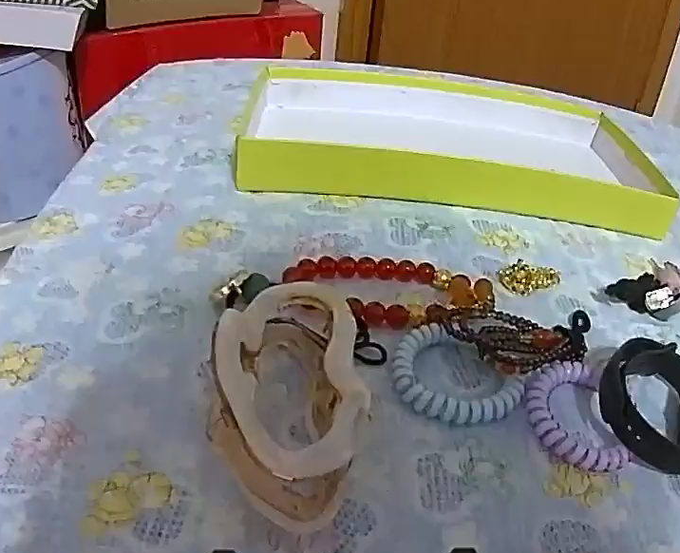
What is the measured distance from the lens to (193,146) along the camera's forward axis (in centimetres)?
38.7

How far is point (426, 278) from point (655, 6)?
1413 millimetres

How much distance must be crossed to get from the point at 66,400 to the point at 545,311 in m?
0.217

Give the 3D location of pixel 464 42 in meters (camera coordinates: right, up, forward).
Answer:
(0.256, 0.507, 1.154)

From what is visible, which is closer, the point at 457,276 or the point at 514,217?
the point at 457,276

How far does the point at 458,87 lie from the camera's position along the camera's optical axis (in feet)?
1.470

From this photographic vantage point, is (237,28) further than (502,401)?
Yes

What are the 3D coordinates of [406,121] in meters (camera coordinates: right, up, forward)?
(0.051, 0.124, 0.448)

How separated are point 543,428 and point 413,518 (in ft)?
0.208

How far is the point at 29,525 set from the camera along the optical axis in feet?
0.518

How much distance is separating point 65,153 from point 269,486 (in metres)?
0.795

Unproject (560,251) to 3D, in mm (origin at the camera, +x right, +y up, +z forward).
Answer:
(125, 18, 317)

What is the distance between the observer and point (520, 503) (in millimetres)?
182

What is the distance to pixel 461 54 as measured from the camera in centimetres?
117.0

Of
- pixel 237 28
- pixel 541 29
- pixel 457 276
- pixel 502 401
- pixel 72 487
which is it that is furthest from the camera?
pixel 541 29

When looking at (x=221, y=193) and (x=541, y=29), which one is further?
(x=541, y=29)

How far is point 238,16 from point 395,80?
1.762 feet

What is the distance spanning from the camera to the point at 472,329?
0.807ft

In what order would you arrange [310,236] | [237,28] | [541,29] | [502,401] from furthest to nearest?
[541,29]
[237,28]
[310,236]
[502,401]

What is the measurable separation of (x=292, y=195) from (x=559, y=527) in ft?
0.761

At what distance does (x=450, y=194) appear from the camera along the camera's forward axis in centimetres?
33.7

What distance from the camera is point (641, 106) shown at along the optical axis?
1415 millimetres

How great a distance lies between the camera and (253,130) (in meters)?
0.385
